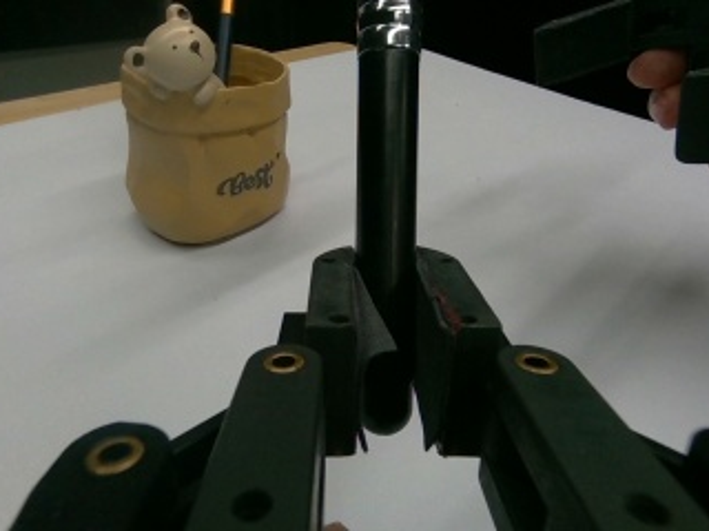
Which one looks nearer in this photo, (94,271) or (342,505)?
(342,505)

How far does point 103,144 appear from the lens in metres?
0.32

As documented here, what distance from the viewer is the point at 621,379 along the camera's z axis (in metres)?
0.20

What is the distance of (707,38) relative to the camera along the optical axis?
7.23 inches

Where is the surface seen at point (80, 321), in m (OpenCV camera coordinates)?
(-0.112, 0.023, 0.192)

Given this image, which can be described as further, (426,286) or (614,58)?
(614,58)

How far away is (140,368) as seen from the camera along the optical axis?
178mm

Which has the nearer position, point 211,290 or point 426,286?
point 426,286

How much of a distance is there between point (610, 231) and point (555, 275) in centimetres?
7.0

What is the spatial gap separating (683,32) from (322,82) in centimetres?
32.0

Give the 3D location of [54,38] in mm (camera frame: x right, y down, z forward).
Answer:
(-901, -683, 1400)

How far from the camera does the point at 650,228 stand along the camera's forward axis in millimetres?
301

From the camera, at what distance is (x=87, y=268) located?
0.22 metres

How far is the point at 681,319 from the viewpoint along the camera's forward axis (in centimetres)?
23.6

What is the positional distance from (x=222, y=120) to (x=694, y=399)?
226mm

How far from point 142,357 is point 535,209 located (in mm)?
240

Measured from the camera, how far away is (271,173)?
24.1cm
